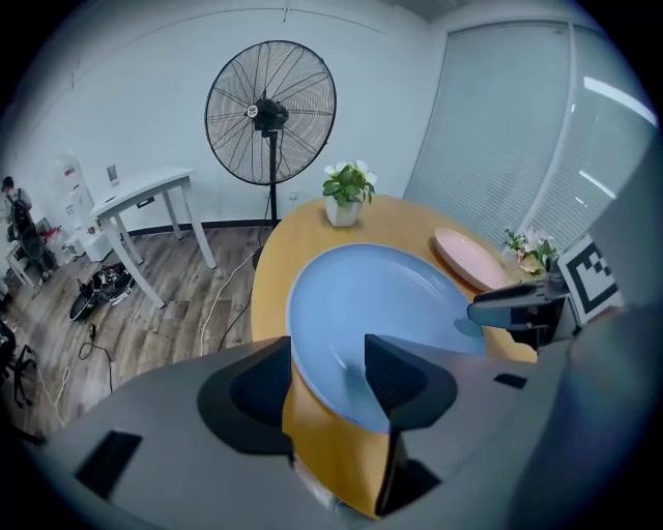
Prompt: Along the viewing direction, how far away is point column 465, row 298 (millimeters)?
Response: 194

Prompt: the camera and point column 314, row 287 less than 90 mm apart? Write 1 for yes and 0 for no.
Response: 0

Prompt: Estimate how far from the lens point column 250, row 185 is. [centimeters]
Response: 129.5

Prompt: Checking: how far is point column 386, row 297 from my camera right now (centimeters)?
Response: 21.5

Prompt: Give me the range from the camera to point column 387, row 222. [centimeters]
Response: 44.2

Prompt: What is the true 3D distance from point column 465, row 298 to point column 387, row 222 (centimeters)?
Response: 30.7

